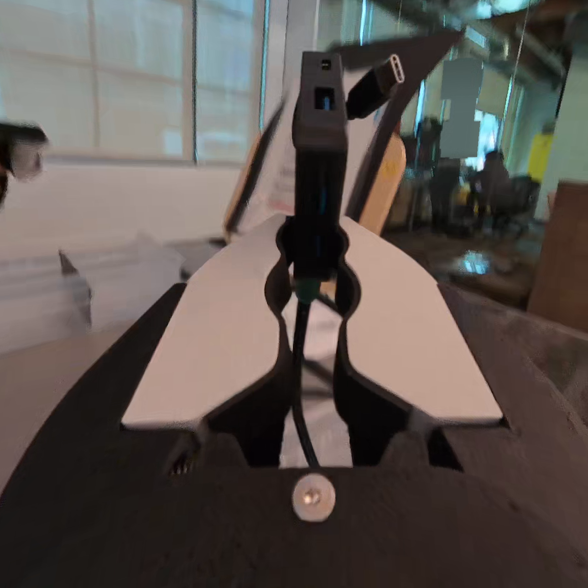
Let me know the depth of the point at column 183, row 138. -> I'd estimate 319.2cm.
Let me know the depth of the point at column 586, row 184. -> I'd estimate 203.8cm.
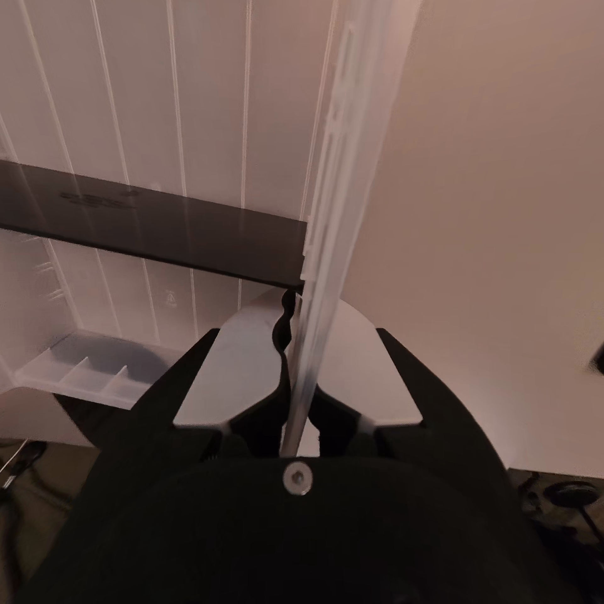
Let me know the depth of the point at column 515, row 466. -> I'd estimate 25.7cm.
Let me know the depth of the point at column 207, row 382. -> I'd estimate 7.5cm.
